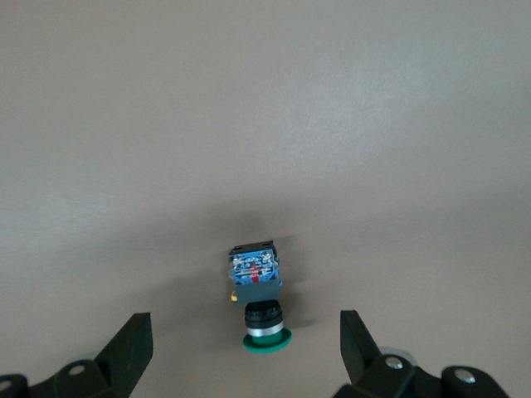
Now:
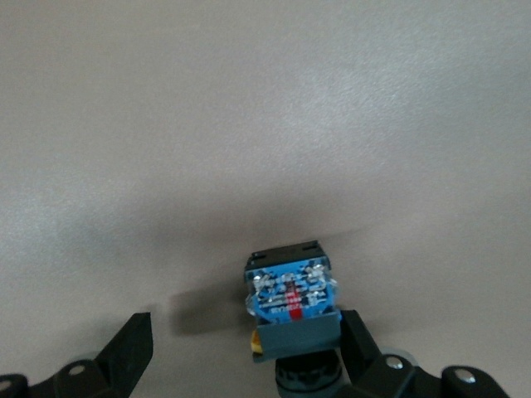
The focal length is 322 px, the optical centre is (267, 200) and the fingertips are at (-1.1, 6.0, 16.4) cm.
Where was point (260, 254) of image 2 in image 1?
[239, 247]
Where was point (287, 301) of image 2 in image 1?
[250, 272]
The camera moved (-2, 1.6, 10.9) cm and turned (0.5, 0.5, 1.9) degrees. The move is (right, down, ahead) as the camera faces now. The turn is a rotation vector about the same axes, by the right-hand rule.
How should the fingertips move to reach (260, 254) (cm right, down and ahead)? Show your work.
Same point in image 1: (239, 247)
Lens distortion: small
Corrected for the turn = (239, 247) rotated by (-0.5, -0.5, -1.9) degrees = (238, 251)
Parallax in x = 238 - 260 = -22 px
Pixels from centre = 238 - 267 = -29 px
Depth = (focal length * move right - pixels from centre * move ahead) / parallax = (322 * (-2) - (-29) * 10.9) / (-22) = (-644 - (-316.1)) / (-22) = -327.9 / (-22) = 14.9 cm
Right of the camera = (x - centre x) * depth / focal length = (260 - 267) * 14.9 / 322 = -0.3 cm
Down from the camera = (y - centre y) * depth / focal length = (254 - 200) * 14.9 / 322 = 2.5 cm
Offset = (right, down, depth) - fingertips = (-0.3, 2.5, 14.9) - (-1.1, 6.0, 16.4) = (0.8, -3.5, -1.5) cm
Would closing now pinch that exact spot? no
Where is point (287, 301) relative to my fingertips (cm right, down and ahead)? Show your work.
Same point in image 1: (250, 272)
Lens distortion: small
Corrected for the turn = (250, 272) rotated by (-0.5, -0.5, -1.9) degrees = (250, 276)
Parallax in x = 250 - 287 = -37 px
Pixels from centre = 250 - 267 = -17 px
Depth = (focal length * move right - pixels from centre * move ahead) / parallax = (322 * (-2) - (-17) * 10.9) / (-37) = (-644 - (-185.3)) / (-37) = -458.7 / (-37) = 12.4 cm
Right of the camera = (x - centre x) * depth / focal length = (287 - 267) * 12.4 / 322 = 0.8 cm
Down from the camera = (y - centre y) * depth / focal length = (301 - 200) * 12.4 / 322 = 3.9 cm
Offset = (right, down, depth) - fingertips = (0.8, 3.9, 12.4) - (-1.1, 6.0, 16.4) = (1.9, -2.1, -4.0) cm
Would closing now pinch that exact spot? no
